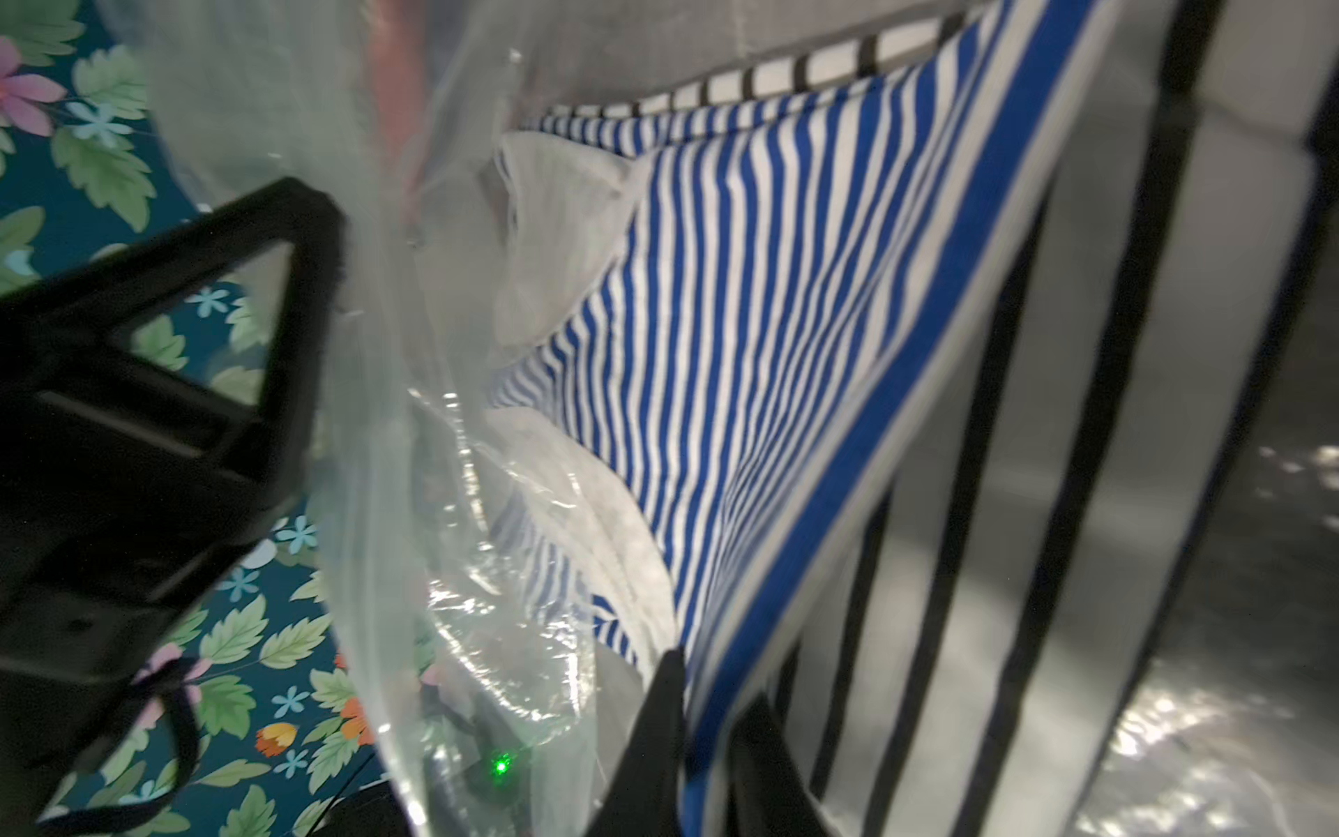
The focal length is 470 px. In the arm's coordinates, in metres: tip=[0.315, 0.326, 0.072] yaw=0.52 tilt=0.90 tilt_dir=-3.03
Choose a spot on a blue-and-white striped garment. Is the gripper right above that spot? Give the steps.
Blue-and-white striped garment: at (746, 367)
Where the gripper would land: (843, 581)
Gap right in the picture ≈ -0.032 m
Gap up in the picture ≈ 0.055 m
Picture right, in the arm's axes = (cos(yaw), sin(yaw)) = (cos(0.52), sin(0.52)) = (0.868, 0.497)
Picture up, in the arm's axes = (-sin(yaw), cos(yaw)) = (-0.497, 0.868)
Move = gap right * picture right + gap up * picture up = -0.032 * (0.868, 0.497) + 0.055 * (-0.497, 0.868) = (-0.055, 0.032) m
New position = tip + move = (0.315, 0.326) + (-0.055, 0.032) = (0.260, 0.358) m
Length of the move = sqrt((-0.055)^2 + 0.032^2) = 0.064 m
Lined up (within 0.02 m)? 0.064 >= 0.02, so no
